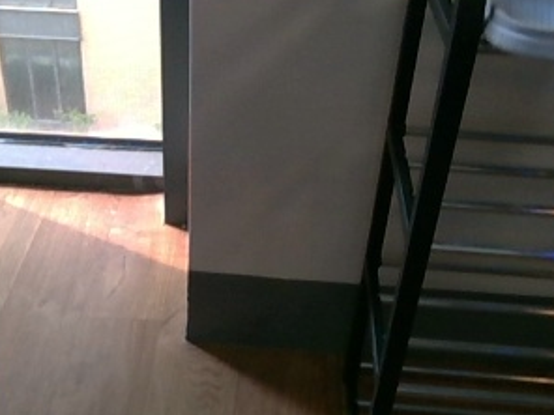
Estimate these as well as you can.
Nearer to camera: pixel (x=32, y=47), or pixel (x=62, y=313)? Pixel (x=62, y=313)
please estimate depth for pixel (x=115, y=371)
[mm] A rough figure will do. About 789 millimetres
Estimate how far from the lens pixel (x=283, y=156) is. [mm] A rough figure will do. About 687 millimetres
